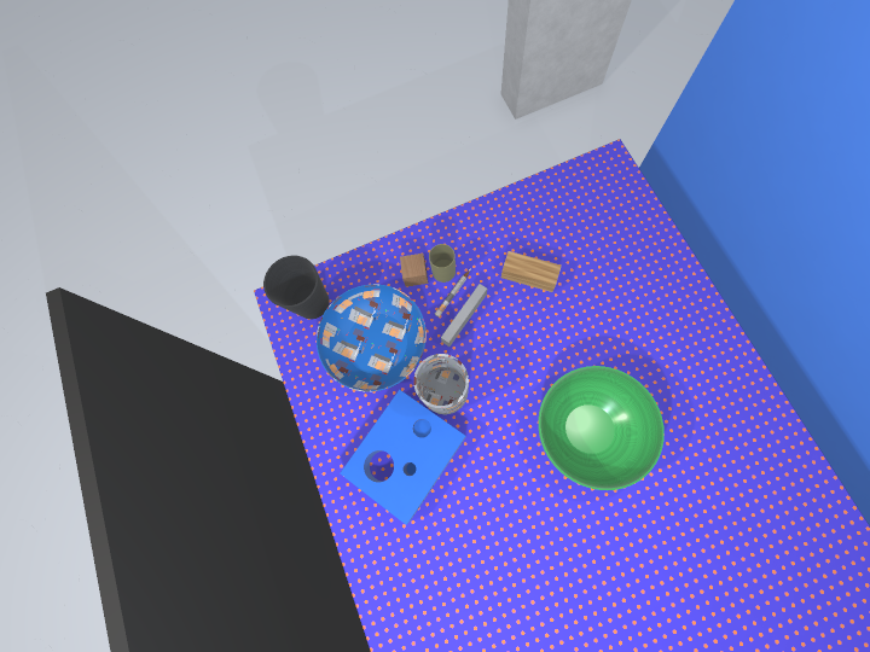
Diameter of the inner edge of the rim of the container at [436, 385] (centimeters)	7
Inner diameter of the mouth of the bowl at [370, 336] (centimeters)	17
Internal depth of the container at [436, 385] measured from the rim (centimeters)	11
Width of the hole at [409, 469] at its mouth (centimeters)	2
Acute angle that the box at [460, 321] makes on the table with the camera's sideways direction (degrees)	55
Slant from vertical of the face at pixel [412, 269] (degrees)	88
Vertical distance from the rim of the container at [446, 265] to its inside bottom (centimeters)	6
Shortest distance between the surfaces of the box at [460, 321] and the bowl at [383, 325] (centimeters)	3
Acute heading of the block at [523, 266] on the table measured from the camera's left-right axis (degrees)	19
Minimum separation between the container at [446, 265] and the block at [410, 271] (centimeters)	1
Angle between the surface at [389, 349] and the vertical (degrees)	90
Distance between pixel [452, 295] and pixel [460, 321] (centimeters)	6
